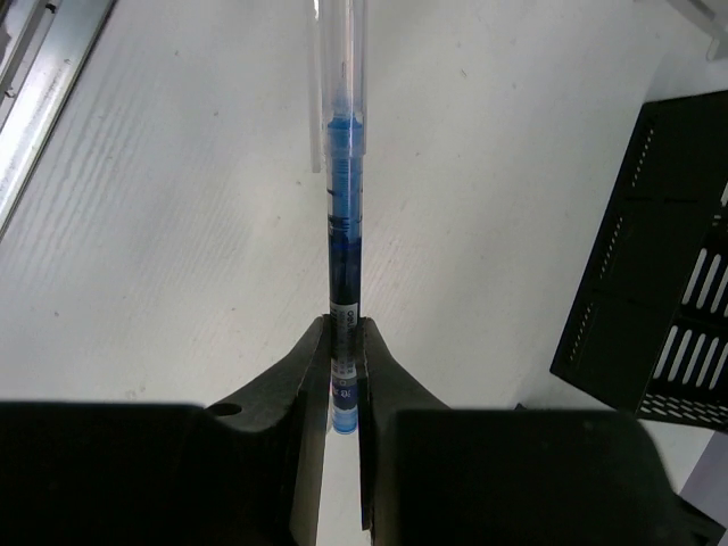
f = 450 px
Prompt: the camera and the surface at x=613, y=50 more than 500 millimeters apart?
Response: No.

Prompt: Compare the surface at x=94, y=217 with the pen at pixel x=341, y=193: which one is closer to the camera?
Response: The pen at pixel x=341, y=193.

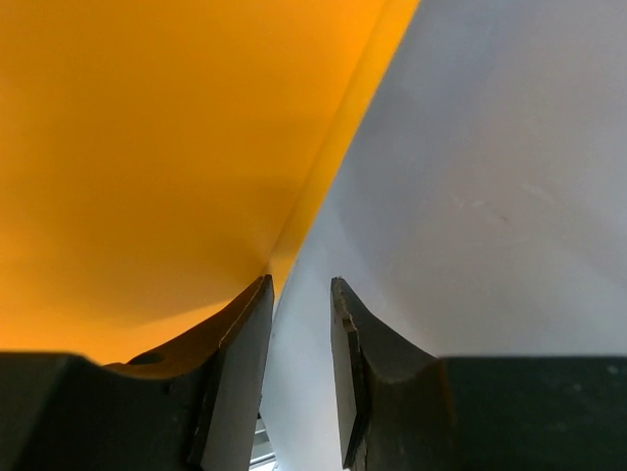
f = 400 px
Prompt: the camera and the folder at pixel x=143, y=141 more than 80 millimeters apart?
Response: Yes.

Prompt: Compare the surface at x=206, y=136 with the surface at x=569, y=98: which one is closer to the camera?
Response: The surface at x=569, y=98.

